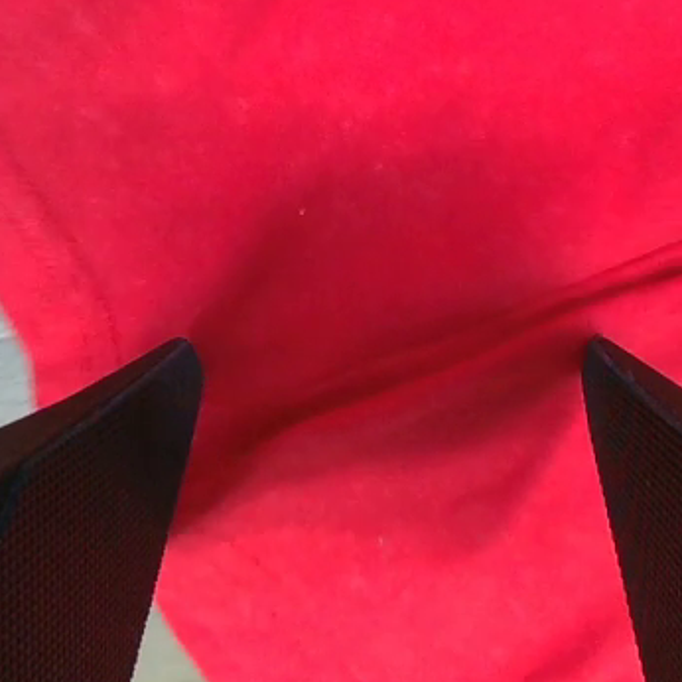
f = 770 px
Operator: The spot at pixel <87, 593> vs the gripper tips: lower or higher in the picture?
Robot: Lower
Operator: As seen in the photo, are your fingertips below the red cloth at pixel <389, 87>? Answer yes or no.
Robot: Yes
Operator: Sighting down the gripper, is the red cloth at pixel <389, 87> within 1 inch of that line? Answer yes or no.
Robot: No
